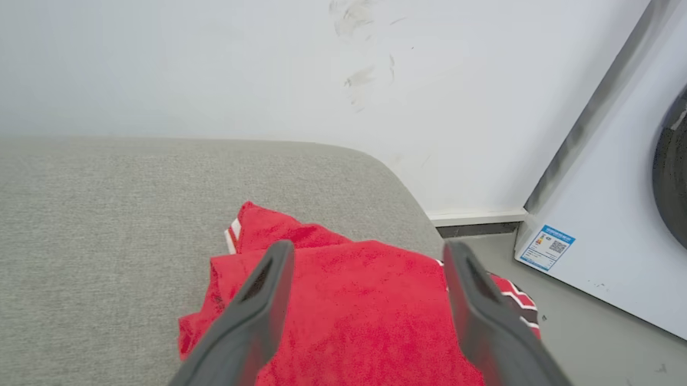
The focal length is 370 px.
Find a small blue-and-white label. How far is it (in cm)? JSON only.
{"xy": [547, 246], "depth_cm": 82.4}
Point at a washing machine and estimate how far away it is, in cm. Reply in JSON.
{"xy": [642, 297], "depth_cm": 78.1}
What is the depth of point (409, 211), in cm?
39.2
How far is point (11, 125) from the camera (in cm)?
47.2
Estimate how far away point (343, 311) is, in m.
0.210
